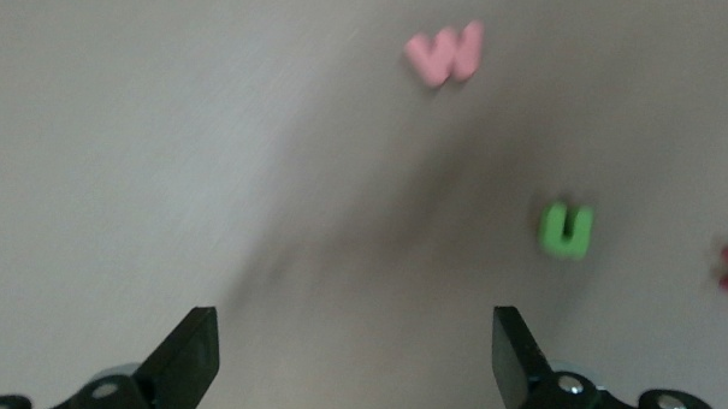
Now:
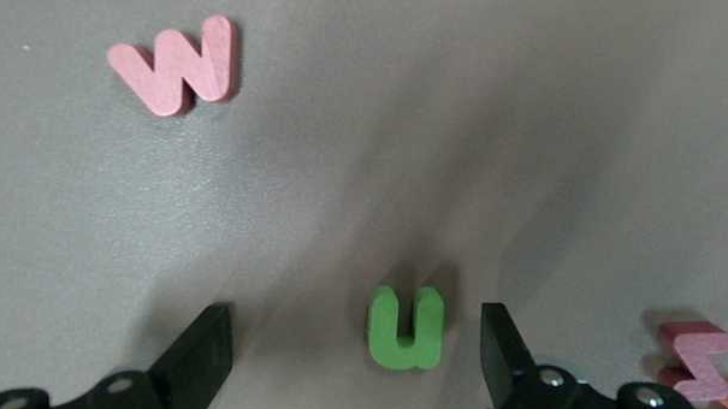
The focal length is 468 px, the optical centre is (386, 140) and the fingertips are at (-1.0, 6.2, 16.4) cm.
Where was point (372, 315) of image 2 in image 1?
[548, 220]
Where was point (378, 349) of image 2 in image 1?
[547, 245]
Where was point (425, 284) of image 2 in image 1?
[578, 204]
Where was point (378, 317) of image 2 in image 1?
[552, 221]
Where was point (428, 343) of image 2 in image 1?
[580, 242]
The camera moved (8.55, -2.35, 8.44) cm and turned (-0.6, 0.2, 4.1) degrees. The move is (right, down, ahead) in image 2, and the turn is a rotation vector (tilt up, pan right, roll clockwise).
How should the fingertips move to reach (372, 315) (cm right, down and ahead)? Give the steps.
In image 1: (548, 220)
Lens distortion: small
Without the rotation = (548, 220) rotated by (0.6, -0.2, -4.1) degrees = (551, 203)
Shift in x = 551 − 372 = 179 px
Pixels from centre = 551 − 386 = 165 px
Depth = (focal length × move right − pixels from centre × move ahead) ÷ shift = (468 × 8.55 − 165 × 8.44) ÷ 179 = (4001.4 − 1392.6) ÷ 179 = 2608.8 ÷ 179 = 14.6 cm
Right of the camera = (x − centre x) × depth ÷ focal length = (372 − 386) × 14.6 ÷ 468 = -0.4 cm
Down from the camera = (y − centre y) × depth ÷ focal length = (315 − 140) × 14.6 ÷ 468 = 5.5 cm
From the fingertips = (right, down, depth) − fingertips = (-0.4, 5.5, 14.6) − (-1.0, 6.2, 16.4) = (0.6, -0.7, -1.8) cm
Would the fingertips close on that exact spot? yes
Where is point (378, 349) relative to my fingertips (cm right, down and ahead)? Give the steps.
In image 1: (547, 245)
Lens distortion: small
Without the rotation = (547, 245) rotated by (0.6, -0.2, -4.1) degrees = (552, 228)
Shift in x = 552 − 378 = 174 px
Pixels from centre = 552 − 386 = 166 px
Depth = (focal length × move right − pixels from centre × move ahead) ÷ shift = (468 × 8.55 − 166 × 8.44) ÷ 174 = (4001.4 − 1401.04) ÷ 174 = 2600.36 ÷ 174 = 14.9 cm
Right of the camera = (x − centre x) × depth ÷ focal length = (378 − 386) × 14.9 ÷ 468 = -0.3 cm
Down from the camera = (y − centre y) × depth ÷ focal length = (349 − 140) × 14.9 ÷ 468 = 6.7 cm
From the fingertips = (right, down, depth) − fingertips = (-0.3, 6.7, 14.9) − (-1.0, 6.2, 16.4) = (0.7, 0.5, -1.5) cm
Would the fingertips close on that exact spot? yes
